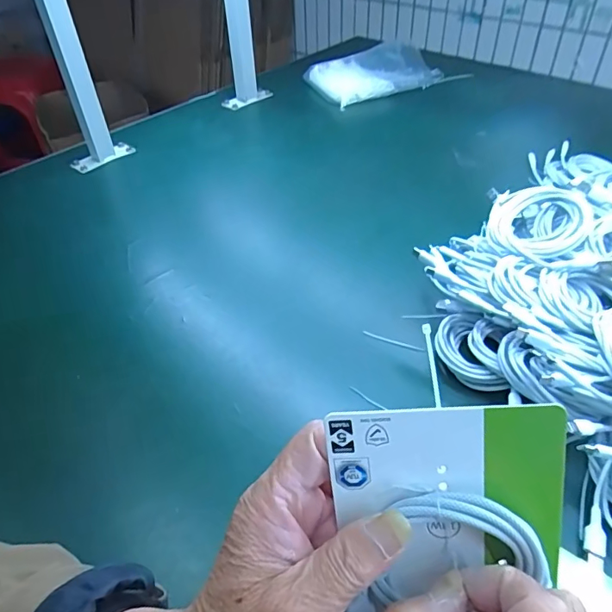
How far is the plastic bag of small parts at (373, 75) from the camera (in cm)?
97.3
